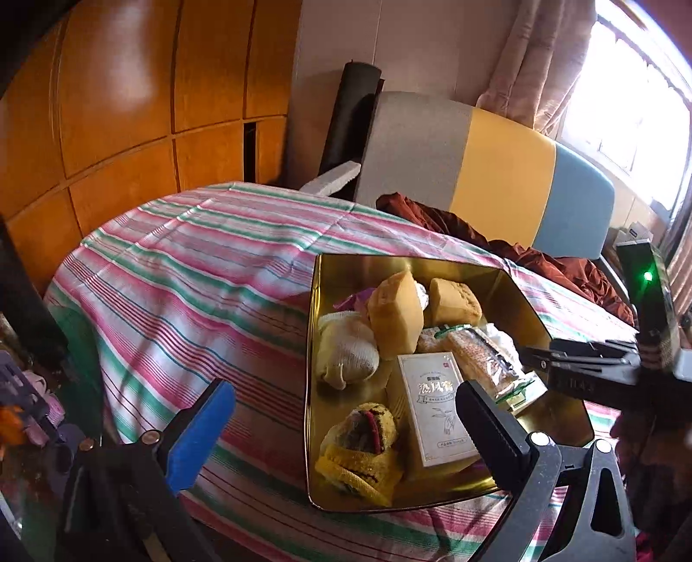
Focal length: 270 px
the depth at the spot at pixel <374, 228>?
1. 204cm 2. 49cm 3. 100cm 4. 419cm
2. 49cm

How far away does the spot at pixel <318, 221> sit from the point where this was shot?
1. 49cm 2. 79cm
1. 49cm

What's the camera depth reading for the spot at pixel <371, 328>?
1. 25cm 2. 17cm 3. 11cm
1. 25cm

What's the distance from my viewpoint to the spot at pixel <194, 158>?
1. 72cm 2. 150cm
1. 72cm

